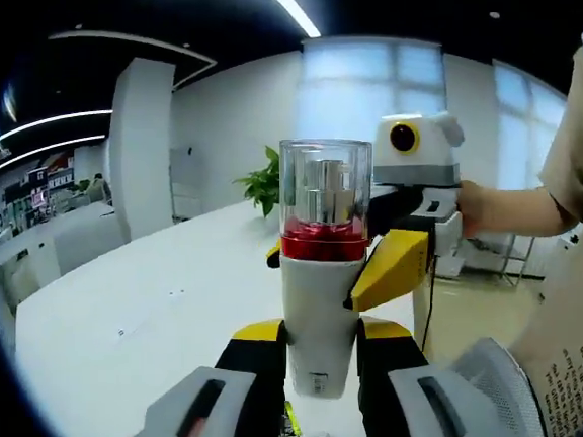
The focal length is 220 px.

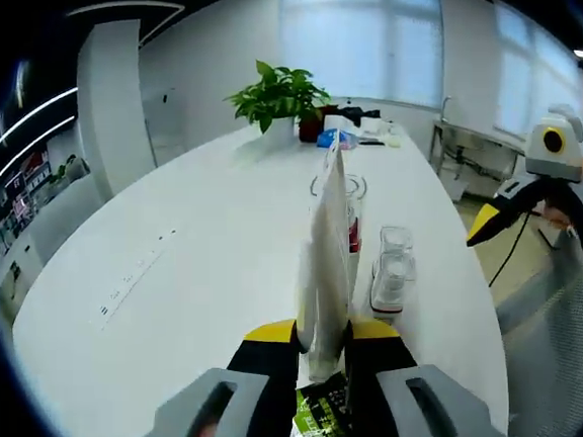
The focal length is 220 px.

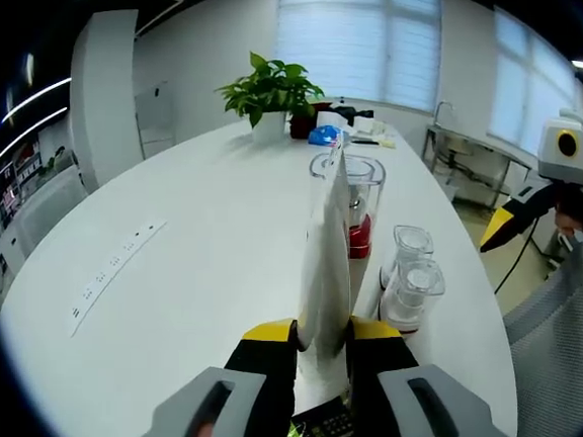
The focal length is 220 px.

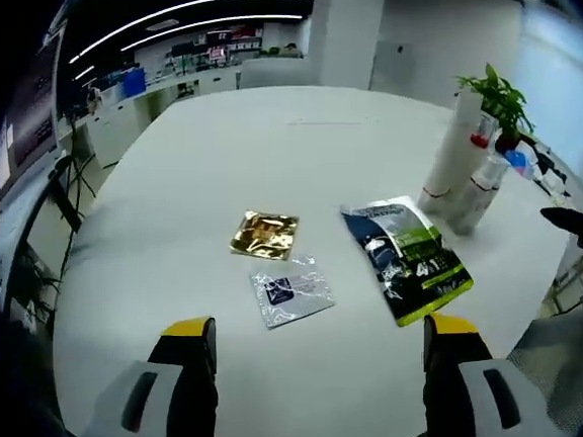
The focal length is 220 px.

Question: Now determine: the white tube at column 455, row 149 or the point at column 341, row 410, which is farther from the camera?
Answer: the white tube at column 455, row 149

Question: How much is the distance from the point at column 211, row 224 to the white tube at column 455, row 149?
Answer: ~30.8 centimeters

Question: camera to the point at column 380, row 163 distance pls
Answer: ~35.7 centimeters

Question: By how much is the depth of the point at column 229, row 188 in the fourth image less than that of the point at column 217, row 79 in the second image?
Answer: 166.7 centimeters

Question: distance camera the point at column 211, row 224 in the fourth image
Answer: ~24.7 centimeters

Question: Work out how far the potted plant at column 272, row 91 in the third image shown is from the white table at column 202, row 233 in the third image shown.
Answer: ~55.8 centimeters

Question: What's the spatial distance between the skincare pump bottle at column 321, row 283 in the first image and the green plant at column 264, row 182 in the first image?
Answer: ~91.8 centimeters

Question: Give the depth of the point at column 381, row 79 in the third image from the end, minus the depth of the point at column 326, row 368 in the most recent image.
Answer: 145.9 centimeters

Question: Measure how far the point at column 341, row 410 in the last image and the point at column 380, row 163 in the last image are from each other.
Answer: ~37.1 centimeters

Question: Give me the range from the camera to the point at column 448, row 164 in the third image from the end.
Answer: ~152.8 centimeters

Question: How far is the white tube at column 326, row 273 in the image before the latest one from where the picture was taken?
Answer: ~6.8 centimeters

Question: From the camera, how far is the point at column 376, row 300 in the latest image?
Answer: ~17.7 centimeters

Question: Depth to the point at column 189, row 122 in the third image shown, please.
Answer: ~222.8 centimeters

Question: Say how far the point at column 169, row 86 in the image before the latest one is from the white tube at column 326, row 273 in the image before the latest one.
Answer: ~301.8 centimeters

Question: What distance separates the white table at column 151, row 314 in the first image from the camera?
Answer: ~41.6 centimeters

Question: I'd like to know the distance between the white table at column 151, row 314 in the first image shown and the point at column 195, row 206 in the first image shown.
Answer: ~286.2 centimeters

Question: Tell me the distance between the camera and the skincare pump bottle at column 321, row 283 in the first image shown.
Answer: ~8.3 centimeters

